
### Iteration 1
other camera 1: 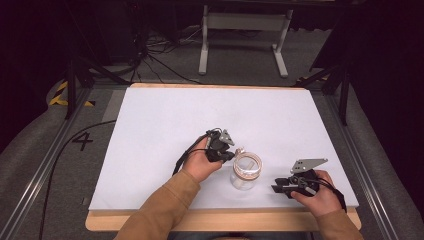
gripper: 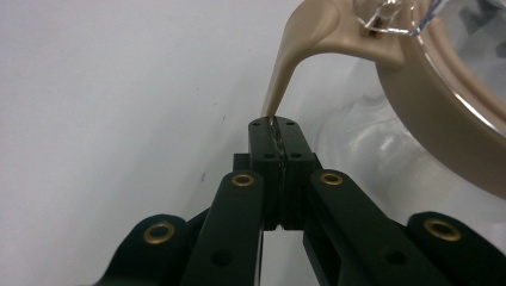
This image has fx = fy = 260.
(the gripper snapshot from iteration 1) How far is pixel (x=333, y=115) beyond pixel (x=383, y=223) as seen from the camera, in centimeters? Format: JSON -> {"answer_cm": 9.9}

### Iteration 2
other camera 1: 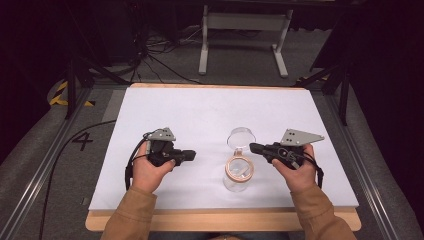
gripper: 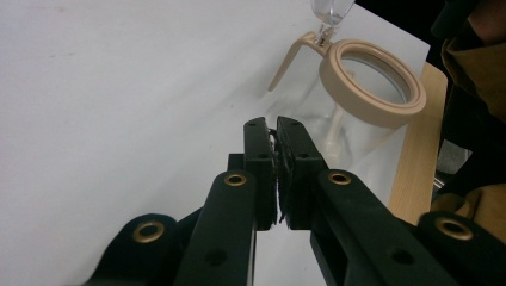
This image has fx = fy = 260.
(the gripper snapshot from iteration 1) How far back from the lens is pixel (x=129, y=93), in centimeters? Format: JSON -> {"answer_cm": 15.7}
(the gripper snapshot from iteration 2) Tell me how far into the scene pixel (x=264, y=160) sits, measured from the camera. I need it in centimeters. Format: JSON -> {"answer_cm": 8.4}
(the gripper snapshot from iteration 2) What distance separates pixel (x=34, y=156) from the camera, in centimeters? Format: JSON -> {"answer_cm": 17.7}
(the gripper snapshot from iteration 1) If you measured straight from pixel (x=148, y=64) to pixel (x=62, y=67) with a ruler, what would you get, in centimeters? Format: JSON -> {"answer_cm": 5.3}
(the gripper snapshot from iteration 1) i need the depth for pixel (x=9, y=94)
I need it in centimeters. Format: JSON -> {"answer_cm": 15.2}
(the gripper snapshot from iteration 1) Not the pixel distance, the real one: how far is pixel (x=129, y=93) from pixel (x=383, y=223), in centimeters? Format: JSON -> {"answer_cm": 15.2}
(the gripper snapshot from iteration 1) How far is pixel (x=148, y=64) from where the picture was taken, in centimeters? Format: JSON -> {"answer_cm": 16.6}
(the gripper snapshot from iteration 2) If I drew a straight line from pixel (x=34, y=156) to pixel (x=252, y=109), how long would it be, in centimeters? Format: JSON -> {"answer_cm": 17.8}
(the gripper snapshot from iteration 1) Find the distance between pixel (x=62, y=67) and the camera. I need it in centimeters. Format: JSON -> {"answer_cm": 16.2}
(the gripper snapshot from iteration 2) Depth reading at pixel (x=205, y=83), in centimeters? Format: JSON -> {"answer_cm": 26.6}
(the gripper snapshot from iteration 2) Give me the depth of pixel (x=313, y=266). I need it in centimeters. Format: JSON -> {"answer_cm": 19.0}
